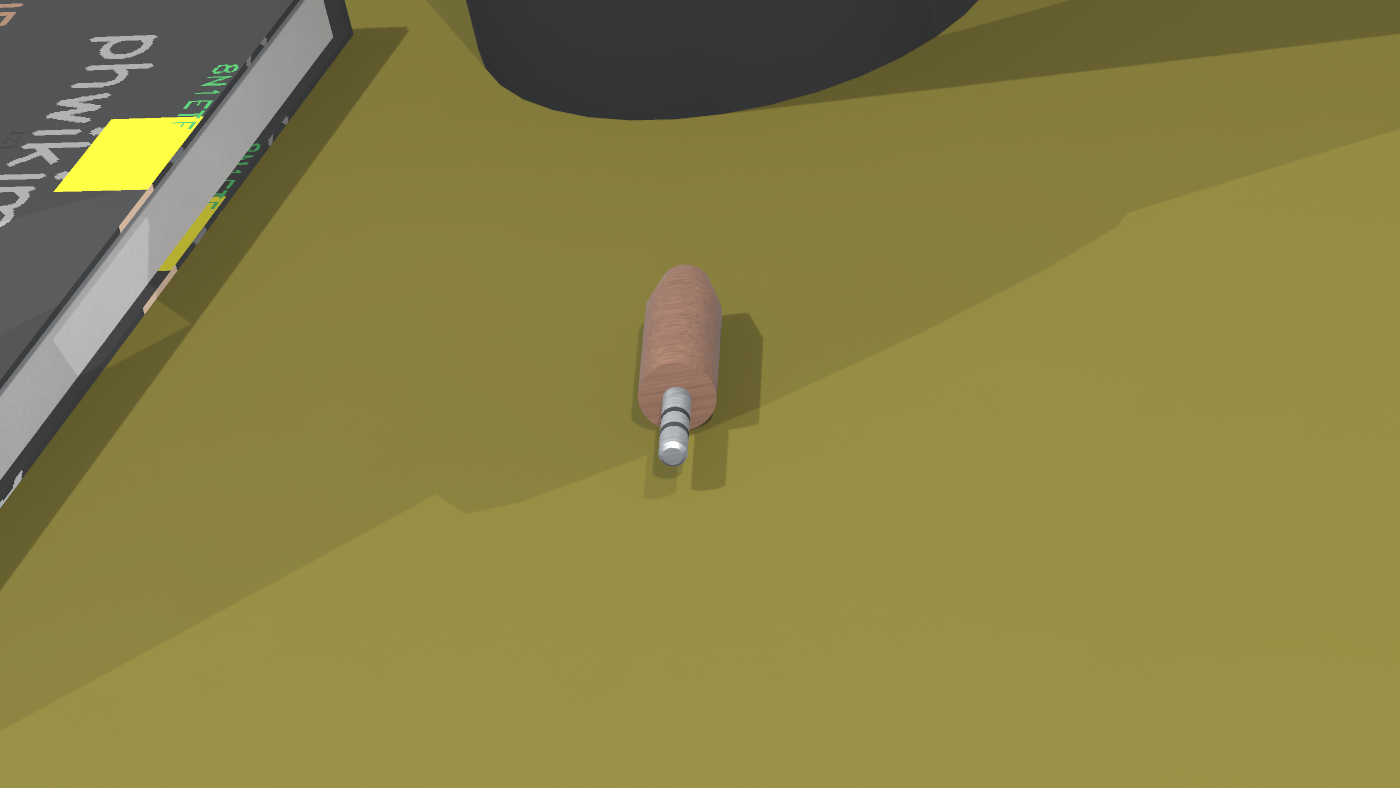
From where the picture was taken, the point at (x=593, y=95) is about 751 millimetres away.
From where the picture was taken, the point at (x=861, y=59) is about 747 millimetres away.
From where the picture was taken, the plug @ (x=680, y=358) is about 671 millimetres away.
